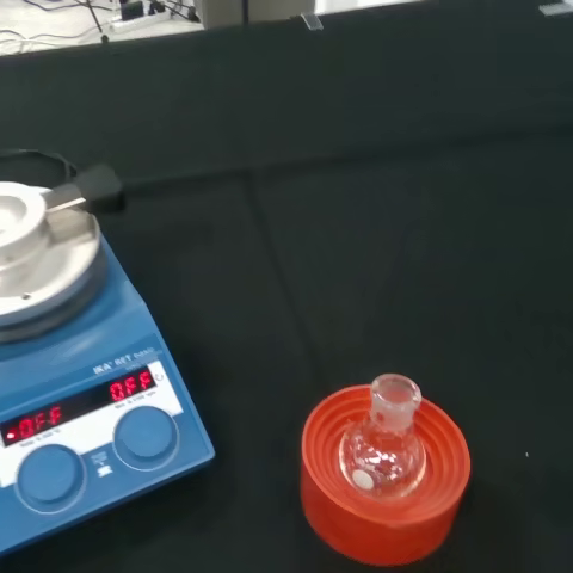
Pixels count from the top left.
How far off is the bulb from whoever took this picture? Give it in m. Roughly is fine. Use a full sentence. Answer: The range from the camera to the bulb is 0.42 metres.
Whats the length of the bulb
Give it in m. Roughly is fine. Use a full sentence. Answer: Judging from the image, the bulb is about 0.07 metres long.
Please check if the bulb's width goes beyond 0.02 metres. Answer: yes
